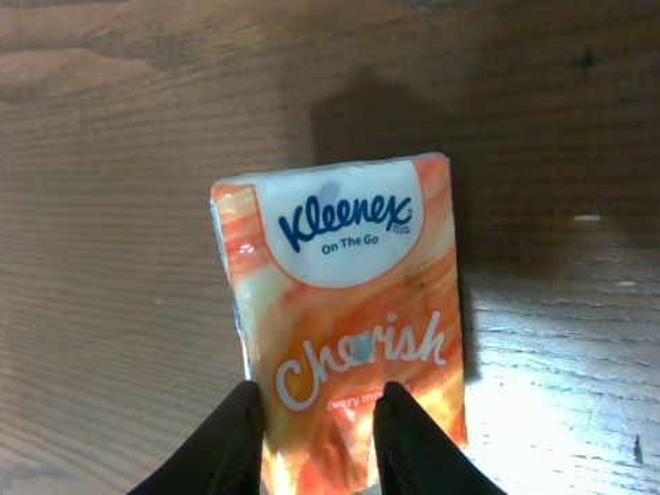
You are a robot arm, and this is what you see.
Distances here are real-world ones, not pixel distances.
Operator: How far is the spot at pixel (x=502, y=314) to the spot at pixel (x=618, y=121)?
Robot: Around 5 cm
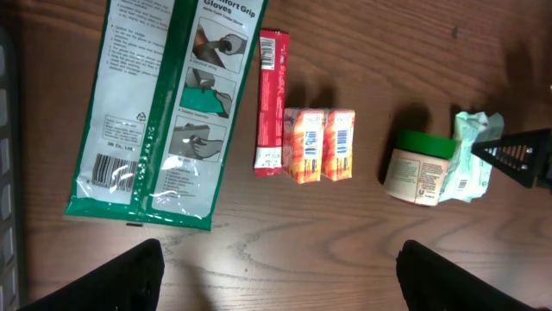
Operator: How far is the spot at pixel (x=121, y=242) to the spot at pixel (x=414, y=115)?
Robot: Around 39 cm
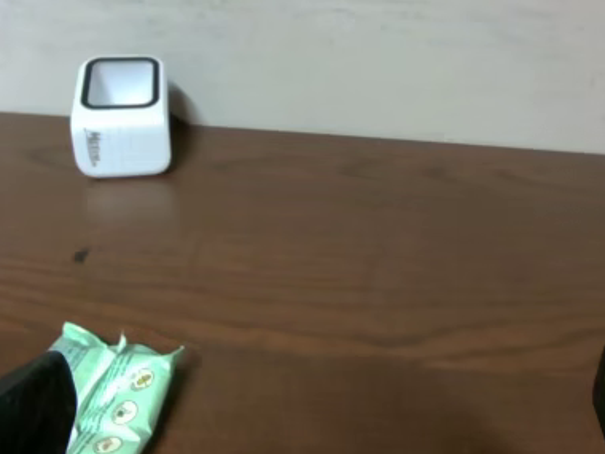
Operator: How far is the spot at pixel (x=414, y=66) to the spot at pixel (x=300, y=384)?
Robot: Around 39 cm
